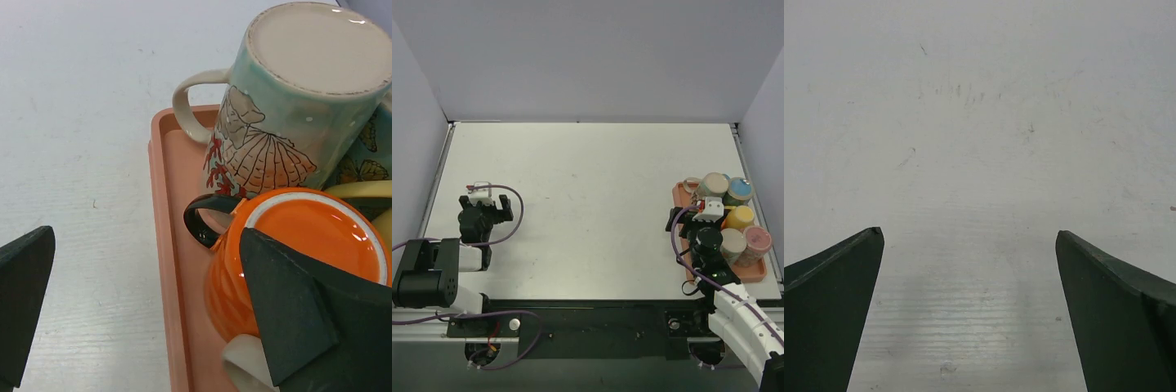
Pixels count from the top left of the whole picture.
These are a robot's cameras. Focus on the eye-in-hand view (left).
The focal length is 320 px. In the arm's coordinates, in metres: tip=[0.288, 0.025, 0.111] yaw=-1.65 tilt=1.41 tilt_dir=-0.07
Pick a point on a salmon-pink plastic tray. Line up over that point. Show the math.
Salmon-pink plastic tray: at (163, 245)
Spot straight below the gripper: (158, 296)
Offset right in the picture: about 0.005 m
Offset up in the picture: about 0.031 m
Picture right, in the arm's axes = (cos(yaw), sin(yaw)) = (cos(-1.65), sin(-1.65)) = (-0.079, -0.997)
Picture up, in the arm's axes = (-sin(yaw), cos(yaw)) = (0.997, -0.079)
Move = offset right * picture right + offset up * picture up = 0.005 * (-0.079, -0.997) + 0.031 * (0.997, -0.079) = (0.031, -0.007) m
Goal = tip + move = (0.288, 0.025) + (0.031, -0.007) = (0.319, 0.018) m
Length of the move = sqrt(0.031^2 + (-0.007)^2) = 0.032 m
Lined up before moving (within 0.02 m)? 0.032 >= 0.02, so no
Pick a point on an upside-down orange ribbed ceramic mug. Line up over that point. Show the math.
Upside-down orange ribbed ceramic mug: at (311, 232)
Spot straight below the gripper: (158, 296)
Offset right in the picture: about 0.083 m
Offset up in the picture: about 0.009 m
Picture right, in the arm's axes = (cos(yaw), sin(yaw)) = (cos(-1.65), sin(-1.65)) = (-0.079, -0.997)
Picture up, in the arm's axes = (-sin(yaw), cos(yaw)) = (0.997, -0.079)
Move = offset right * picture right + offset up * picture up = 0.083 * (-0.079, -0.997) + 0.009 * (0.997, -0.079) = (0.002, -0.083) m
Goal = tip + move = (0.288, 0.025) + (0.002, -0.083) = (0.290, -0.058) m
Length of the move = sqrt(0.002^2 + (-0.083)^2) = 0.083 m
Lined up before moving (within 0.02 m)? 0.083 >= 0.02, so no
